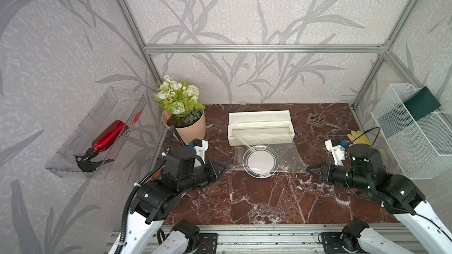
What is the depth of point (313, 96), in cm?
123.8
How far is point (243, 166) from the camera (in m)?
0.941
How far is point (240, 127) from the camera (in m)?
1.046
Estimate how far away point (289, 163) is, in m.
0.971
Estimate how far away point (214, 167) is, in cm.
56.2
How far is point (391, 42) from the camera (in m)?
0.922
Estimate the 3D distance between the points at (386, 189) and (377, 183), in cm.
2.7
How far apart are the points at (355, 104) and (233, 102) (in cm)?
78.5
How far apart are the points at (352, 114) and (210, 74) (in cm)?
88.6
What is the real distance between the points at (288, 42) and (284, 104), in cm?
39.2
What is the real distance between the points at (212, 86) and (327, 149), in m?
0.791
